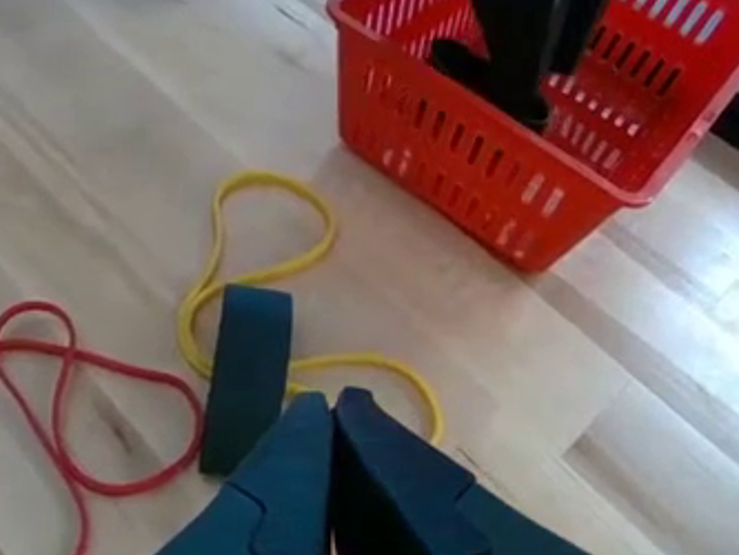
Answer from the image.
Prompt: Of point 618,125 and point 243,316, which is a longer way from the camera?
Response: Point 618,125

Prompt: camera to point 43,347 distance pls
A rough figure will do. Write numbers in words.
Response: One hundred ninety-two millimetres

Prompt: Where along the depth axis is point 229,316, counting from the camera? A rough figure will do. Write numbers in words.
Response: One hundred ninety-six millimetres

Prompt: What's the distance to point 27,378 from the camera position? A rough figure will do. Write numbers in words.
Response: One hundred eighty-seven millimetres

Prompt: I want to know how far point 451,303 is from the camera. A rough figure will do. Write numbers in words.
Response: Two hundred forty-three millimetres

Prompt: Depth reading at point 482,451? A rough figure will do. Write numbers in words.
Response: Two hundred thirteen millimetres

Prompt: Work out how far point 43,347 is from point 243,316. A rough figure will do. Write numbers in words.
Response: Fifty-seven millimetres

